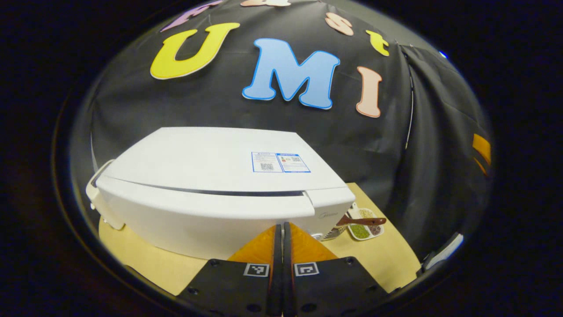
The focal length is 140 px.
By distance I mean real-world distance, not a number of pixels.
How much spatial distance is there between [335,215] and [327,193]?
0.047m

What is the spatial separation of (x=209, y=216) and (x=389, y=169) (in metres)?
0.921

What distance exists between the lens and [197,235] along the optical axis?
142mm

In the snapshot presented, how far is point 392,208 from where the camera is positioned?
662 mm

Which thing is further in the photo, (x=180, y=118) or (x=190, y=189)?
(x=180, y=118)

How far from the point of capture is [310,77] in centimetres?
43.3

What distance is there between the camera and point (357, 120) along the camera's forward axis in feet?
1.821

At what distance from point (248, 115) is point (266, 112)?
68mm

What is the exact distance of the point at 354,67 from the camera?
42.6cm

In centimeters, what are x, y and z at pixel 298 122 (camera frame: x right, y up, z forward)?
(6.7, 17.3, 52.2)

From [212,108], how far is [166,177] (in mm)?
357

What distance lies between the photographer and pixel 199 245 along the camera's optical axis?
0.160m

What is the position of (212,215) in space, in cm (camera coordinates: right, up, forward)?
(-7.1, -6.3, 12.3)

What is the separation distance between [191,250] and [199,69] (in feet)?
1.883

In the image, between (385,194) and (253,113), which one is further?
(385,194)

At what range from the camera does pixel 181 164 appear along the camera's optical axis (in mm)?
179

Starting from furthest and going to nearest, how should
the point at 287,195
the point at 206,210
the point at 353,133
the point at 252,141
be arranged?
the point at 353,133 > the point at 252,141 > the point at 287,195 > the point at 206,210

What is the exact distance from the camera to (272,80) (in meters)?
0.424

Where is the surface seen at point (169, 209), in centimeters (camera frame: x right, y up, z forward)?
(-12.5, -6.0, 11.0)

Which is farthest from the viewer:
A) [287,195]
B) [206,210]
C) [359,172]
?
[359,172]

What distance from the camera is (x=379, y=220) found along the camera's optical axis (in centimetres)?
23.9

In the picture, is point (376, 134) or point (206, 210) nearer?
point (206, 210)

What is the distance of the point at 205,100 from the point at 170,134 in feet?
0.661
